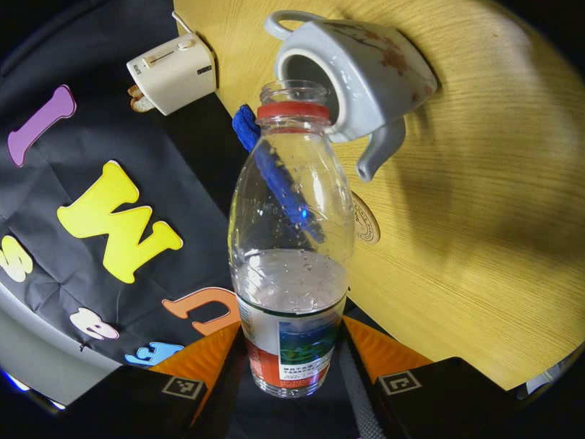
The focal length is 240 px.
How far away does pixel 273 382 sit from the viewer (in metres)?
0.11

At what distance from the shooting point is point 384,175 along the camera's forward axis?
0.20 meters

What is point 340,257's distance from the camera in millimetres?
98

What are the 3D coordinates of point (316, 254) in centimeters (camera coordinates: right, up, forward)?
(1.0, -1.6, 9.1)

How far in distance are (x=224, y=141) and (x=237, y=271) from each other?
1.767ft

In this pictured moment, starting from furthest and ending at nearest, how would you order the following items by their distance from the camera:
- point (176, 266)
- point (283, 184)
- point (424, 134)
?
point (176, 266) → point (424, 134) → point (283, 184)

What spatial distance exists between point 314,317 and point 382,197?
6.78 inches

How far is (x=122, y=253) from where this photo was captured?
0.56 meters

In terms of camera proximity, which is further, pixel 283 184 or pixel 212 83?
pixel 212 83

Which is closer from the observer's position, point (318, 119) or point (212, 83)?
point (318, 119)

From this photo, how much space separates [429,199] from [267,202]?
0.474 ft

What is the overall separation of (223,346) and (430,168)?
0.19 m

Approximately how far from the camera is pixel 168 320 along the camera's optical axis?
697 millimetres

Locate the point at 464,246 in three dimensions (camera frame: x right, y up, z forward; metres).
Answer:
(0.143, -0.024, 0.152)

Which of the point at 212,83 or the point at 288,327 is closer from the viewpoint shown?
the point at 288,327

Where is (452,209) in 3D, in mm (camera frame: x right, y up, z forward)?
(123, 10, 147)

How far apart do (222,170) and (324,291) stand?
53.9 centimetres

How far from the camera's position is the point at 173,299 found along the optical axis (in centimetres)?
66.5

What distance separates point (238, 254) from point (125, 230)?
0.63m

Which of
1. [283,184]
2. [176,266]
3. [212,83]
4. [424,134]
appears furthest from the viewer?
[176,266]

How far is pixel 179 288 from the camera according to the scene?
654 mm

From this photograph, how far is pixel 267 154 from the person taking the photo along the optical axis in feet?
0.29

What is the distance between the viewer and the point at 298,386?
0.370 ft
